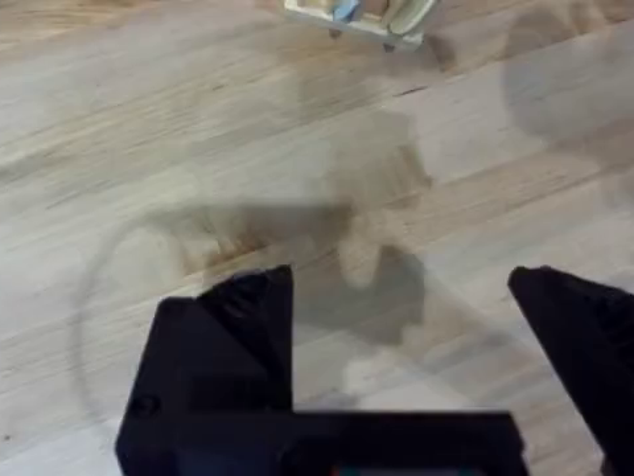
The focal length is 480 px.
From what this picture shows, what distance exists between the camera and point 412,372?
0.440m

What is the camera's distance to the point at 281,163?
42.9 centimetres

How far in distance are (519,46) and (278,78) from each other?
23.5 cm

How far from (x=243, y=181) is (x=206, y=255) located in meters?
0.073

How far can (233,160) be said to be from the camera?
0.422m

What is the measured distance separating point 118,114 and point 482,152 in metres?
0.332

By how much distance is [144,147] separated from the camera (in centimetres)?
41.0

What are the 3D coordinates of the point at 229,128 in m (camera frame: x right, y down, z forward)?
(-0.078, -0.096, 0.422)

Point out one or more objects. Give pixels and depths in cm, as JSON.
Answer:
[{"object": "pale plank table", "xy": [7, 198], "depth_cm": 38.9}]

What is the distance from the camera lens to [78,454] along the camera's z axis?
0.389 metres

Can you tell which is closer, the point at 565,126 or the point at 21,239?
the point at 21,239

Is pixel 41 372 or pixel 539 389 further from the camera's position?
pixel 539 389

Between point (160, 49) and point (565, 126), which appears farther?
point (565, 126)

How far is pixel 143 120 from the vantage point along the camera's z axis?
410 mm

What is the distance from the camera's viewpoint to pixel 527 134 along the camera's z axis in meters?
0.469

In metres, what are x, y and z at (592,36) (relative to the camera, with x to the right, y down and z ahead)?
(0.268, -0.197, 0.485)

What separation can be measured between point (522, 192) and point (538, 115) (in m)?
0.076

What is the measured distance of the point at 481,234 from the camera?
0.457 m
